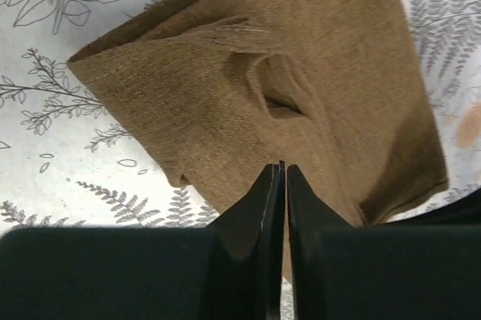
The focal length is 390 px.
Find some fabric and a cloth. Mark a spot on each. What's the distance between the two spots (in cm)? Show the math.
Fabric: pixel (25, 162), depth ≈ 15.8 cm
Cloth: pixel (285, 83), depth ≈ 19.7 cm
Offset across the image ≈ 11.3 cm
Depth offset = 19.7 − 15.8 = 3.9 cm
Total distance = √(offset across the image² + depth offset²) = √(11.3² + 3.9²) = 12.0 cm
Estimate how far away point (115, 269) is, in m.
0.032
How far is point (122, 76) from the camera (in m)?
0.153
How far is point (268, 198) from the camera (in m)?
0.103
